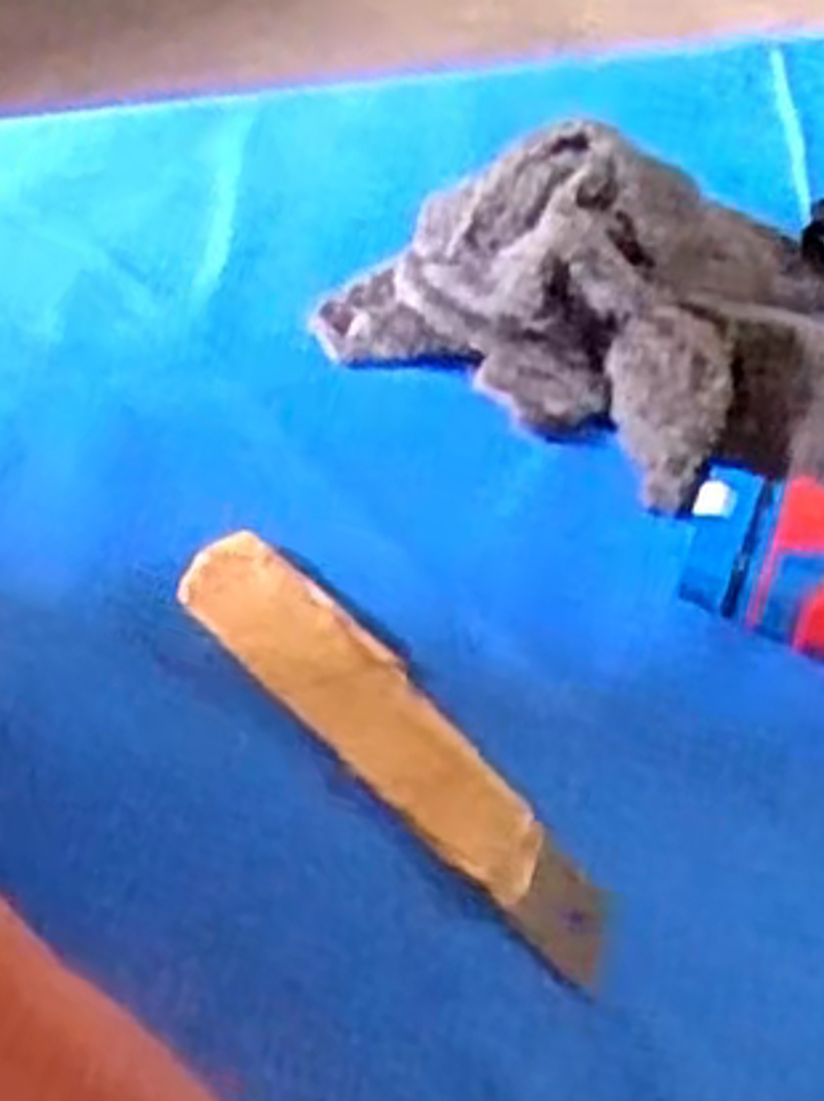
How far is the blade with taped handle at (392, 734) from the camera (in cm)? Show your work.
Edges: (204, 546), (603, 940)
Physical size ≈ 11.0 cm
Size in the image = √((603 - 204)² + (940 - 546)²) = 561 px
Focal length ≈ 1790 px
Depth = focal length · physical size / size in the image = 1790 · 11.0 / 561 = 35.1 cm
